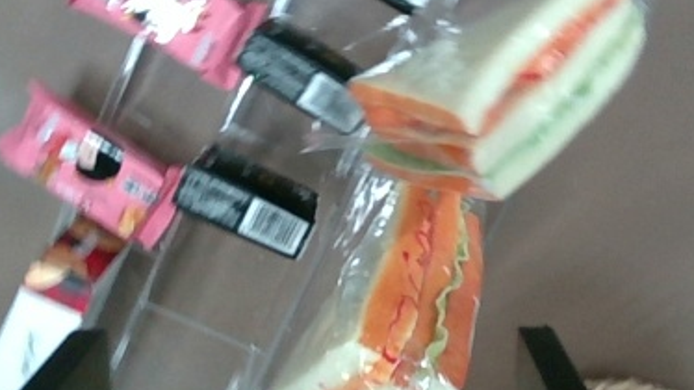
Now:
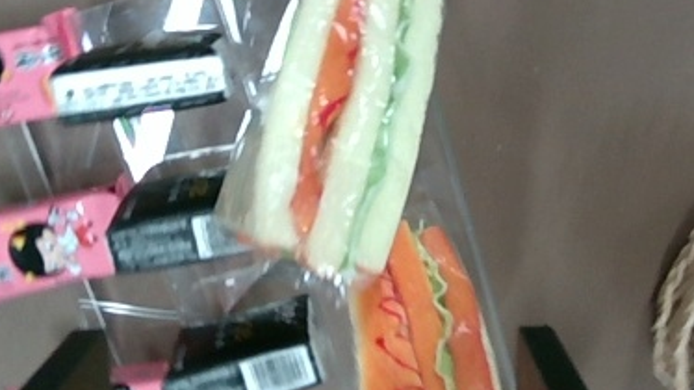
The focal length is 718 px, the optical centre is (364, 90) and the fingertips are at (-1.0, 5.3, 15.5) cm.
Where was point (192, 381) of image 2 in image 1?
[211, 181]
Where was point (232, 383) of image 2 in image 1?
[237, 207]
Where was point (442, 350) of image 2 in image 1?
[446, 294]
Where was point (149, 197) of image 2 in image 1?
[291, 33]
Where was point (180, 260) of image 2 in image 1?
[282, 93]
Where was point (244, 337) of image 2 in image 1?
[265, 183]
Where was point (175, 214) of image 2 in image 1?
[308, 60]
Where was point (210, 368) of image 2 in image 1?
[232, 183]
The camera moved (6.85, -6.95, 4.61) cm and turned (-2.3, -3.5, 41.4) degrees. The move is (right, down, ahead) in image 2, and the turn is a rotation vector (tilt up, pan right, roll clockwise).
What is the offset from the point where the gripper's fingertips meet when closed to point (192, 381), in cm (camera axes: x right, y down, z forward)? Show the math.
In image 1: (211, 181)
Lens distortion: small
Corrected for the turn = (211, 181) rotated by (2.3, 3.5, -41.4) degrees = (340, 216)
Shift in y = 216 - 381 = -165 px
Pixels from centre = 216 - 90 = 126 px
Depth = (focal length × move down - pixels from centre × move ahead) / shift = (718 × (-6.95) - 126 × 4.61) / (-165) = (-4990.1 - 580.86) / (-165) = -5570.96 / (-165) = 33.8 cm
Right of the camera = (x - centre x) × depth / focal length = (192 - 364) × 33.8 / 718 = -8.1 cm
Down from the camera = (y - centre y) × depth / focal length = (381 - 90) × 33.8 / 718 = 13.7 cm
Offset = (right, down, depth) - fingertips = (-8.1, 13.7, 33.8) - (-1.0, 5.3, 15.5) = (-7.1, 8.4, 18.3) cm
Between the fingers? no
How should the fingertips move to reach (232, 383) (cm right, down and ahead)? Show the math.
In image 1: (237, 207)
Lens distortion: small
Corrected for the turn = (237, 207) rotated by (2.3, 3.5, -41.4) degrees = (376, 218)
Shift in y = 218 - 383 = -165 px
Pixels from centre = 218 - 90 = 128 px
Depth = (focal length × move down - pixels from centre × move ahead) / shift = (718 × (-6.95) - 128 × 4.61) / (-165) = (-4990.1 - 590.08) / (-165) = -5580.18 / (-165) = 33.8 cm
Right of the camera = (x - centre x) × depth / focal length = (232 - 364) × 33.8 / 718 = -6.2 cm
Down from the camera = (y - centre y) × depth / focal length = (383 - 90) × 33.8 / 718 = 13.8 cm
Offset = (right, down, depth) - fingertips = (-6.2, 13.8, 33.8) - (-1.0, 5.3, 15.5) = (-5.2, 8.5, 18.3) cm
Between the fingers? no
